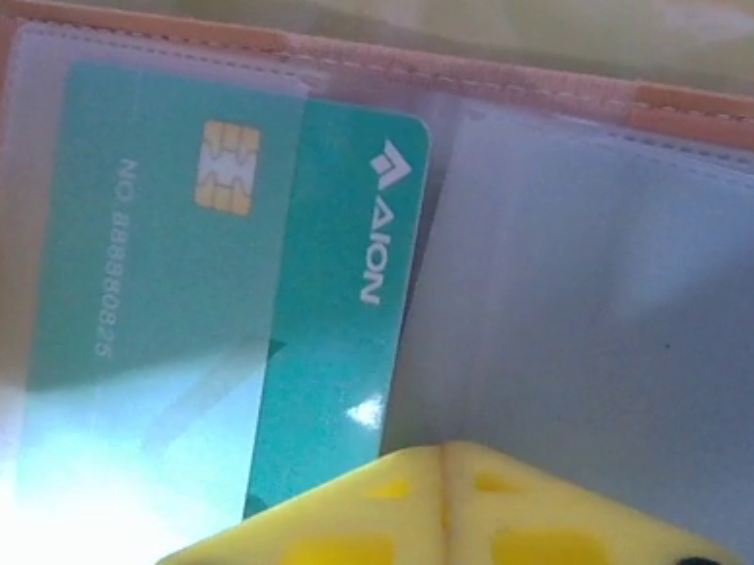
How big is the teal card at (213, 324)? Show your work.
True size ≈ 6.2 cm
Endpoints: (180, 528), (252, 89)
Size in the image = √((252 − 180)² + (528 − 89)²) = 445 px
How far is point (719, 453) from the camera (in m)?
0.091
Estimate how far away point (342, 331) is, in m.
0.096
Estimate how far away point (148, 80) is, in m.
0.101
